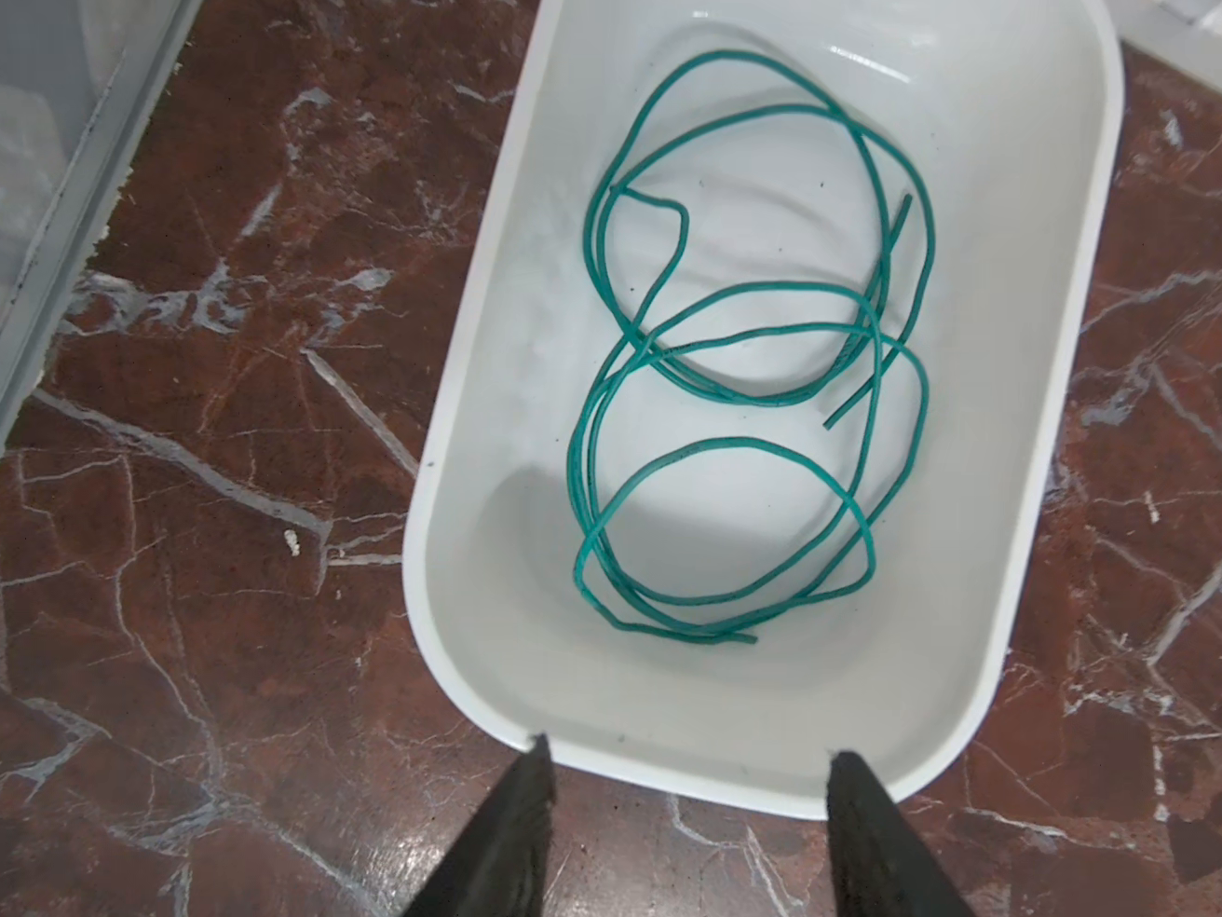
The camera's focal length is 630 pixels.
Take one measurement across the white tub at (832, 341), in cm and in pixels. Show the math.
Real size ≈ 16.3 cm
Edge pixels: (474, 259), (1062, 394)
Apparent size = √((1062 - 474)² + (394 - 259)²) = 603 px
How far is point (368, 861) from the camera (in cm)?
22.1
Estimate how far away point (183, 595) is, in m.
0.217
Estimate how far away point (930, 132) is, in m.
0.229
